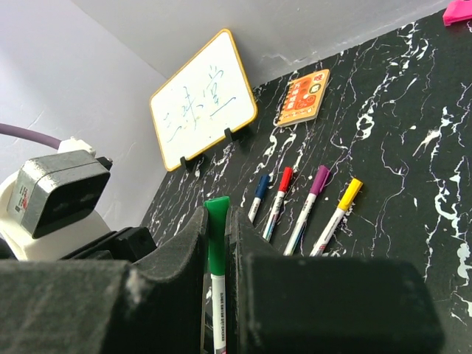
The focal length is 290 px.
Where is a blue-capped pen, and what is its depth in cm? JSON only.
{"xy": [264, 180], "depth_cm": 45.7}
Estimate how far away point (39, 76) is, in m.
0.656
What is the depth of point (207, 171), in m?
0.632
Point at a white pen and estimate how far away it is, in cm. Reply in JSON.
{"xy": [355, 186], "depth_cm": 32.7}
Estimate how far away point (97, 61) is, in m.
0.730
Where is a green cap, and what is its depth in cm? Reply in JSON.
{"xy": [218, 206], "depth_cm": 14.5}
